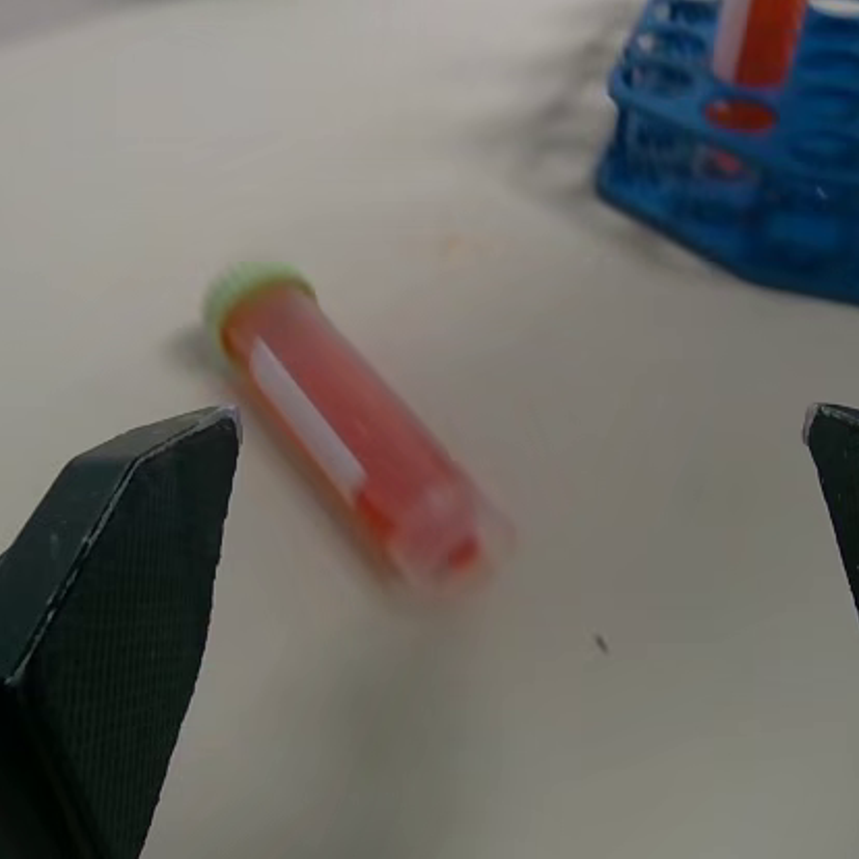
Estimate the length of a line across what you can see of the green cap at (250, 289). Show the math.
Real size ≈ 2.8 cm
Edge pixels: (204, 308), (298, 271)
Apparent size = √((298 − 204)² + (308 − 271)²) = 101 px
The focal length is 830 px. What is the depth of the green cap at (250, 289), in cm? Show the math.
Distance = focal length × real size / apparent size = 830 × 2.8 / 101 = 23.0 cm
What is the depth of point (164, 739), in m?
0.08
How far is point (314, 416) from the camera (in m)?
0.20
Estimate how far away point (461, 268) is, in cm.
27.5
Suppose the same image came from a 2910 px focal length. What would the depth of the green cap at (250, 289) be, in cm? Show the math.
Distance = focal length × real size / apparent size = 2910 × 2.8 / 101 = 80.7 cm
